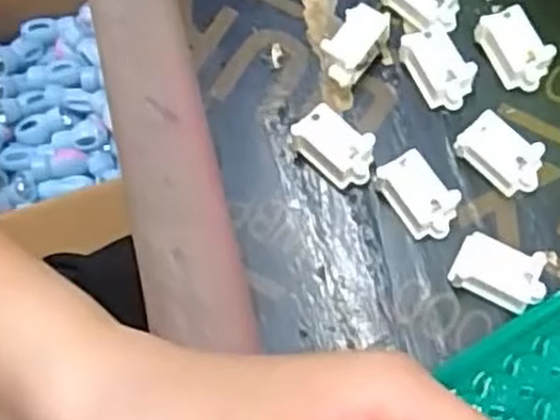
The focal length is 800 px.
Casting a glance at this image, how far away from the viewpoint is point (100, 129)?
979 mm

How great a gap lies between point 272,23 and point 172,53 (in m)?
0.042

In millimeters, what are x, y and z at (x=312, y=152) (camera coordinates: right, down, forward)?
(11, -20, 275)

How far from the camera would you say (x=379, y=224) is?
0.907ft

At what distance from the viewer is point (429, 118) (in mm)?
287

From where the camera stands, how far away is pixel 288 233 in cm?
27.7

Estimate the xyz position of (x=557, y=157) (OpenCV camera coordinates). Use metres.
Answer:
(0.098, -0.018, 0.276)

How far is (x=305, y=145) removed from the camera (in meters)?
0.274

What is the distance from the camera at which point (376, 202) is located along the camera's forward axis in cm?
27.9

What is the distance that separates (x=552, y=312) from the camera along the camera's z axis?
254 mm

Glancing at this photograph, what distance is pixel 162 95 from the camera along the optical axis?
0.931 ft

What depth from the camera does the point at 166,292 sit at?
0.860 feet

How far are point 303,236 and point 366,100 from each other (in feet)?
0.185

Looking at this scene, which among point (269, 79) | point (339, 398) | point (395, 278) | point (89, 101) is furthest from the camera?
point (89, 101)

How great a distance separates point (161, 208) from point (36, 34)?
82.9 centimetres

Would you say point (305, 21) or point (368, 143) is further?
point (305, 21)

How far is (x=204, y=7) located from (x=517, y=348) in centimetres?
17.2

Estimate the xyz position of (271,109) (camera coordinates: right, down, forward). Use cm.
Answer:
(-0.3, -3.7, 29.3)

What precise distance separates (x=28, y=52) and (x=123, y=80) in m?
0.790

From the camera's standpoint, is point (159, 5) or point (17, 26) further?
point (17, 26)

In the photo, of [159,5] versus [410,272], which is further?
[159,5]

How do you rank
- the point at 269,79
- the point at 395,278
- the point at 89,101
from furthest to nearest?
1. the point at 89,101
2. the point at 269,79
3. the point at 395,278
